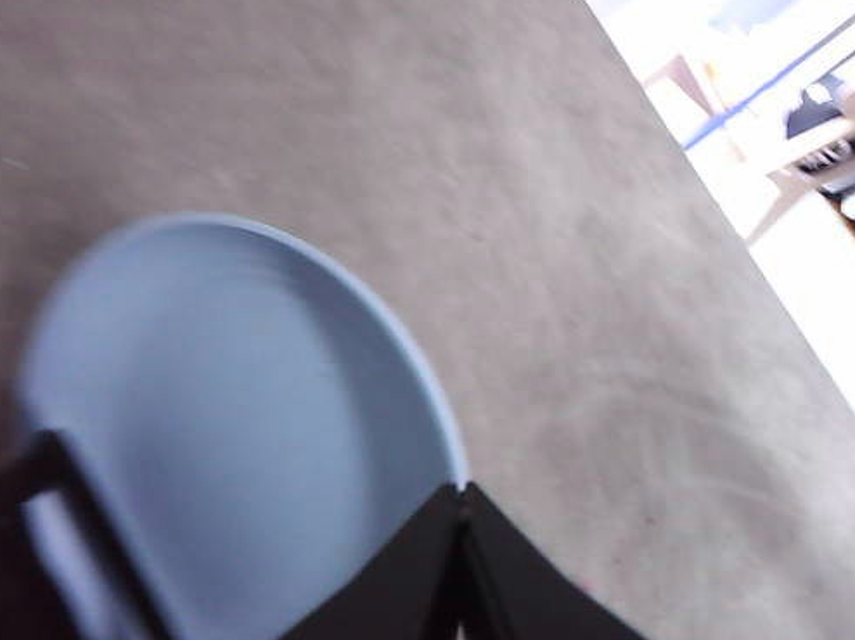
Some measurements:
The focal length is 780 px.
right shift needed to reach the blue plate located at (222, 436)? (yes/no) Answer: No
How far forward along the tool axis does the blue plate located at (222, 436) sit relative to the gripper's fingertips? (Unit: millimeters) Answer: 174mm
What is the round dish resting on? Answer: The dish is on a greyish-brown flat surface.
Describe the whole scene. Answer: A light blue, shallow round dish sits on a greyish-brown surface, with dark gripper parts at the bottom of the view. Beyond the edge of the surface, at the top right, is a bright, blurry background with some indistinct objects. The picture is tilted and somewhat blurred.
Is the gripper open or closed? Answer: It looks open.
